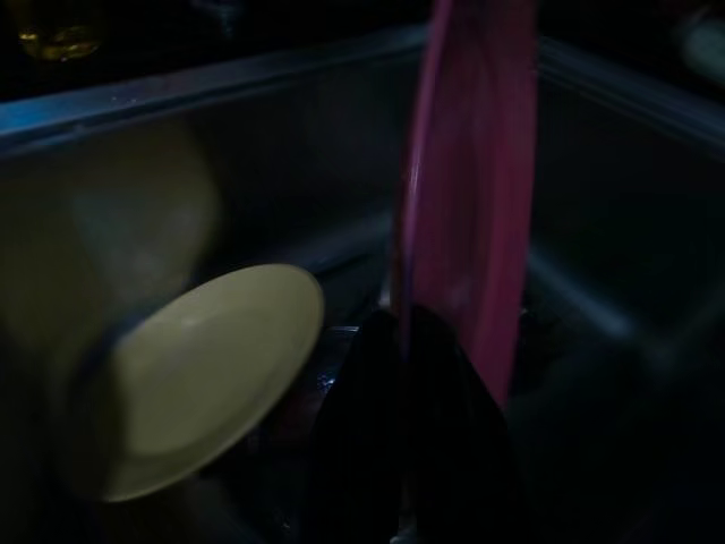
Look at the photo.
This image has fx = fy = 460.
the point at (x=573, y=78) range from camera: 15.2 inches.
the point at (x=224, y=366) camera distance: 13.5 inches.
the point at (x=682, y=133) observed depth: 13.4 inches.
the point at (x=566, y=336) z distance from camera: 18.2 inches.
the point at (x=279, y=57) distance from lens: 14.4 inches.
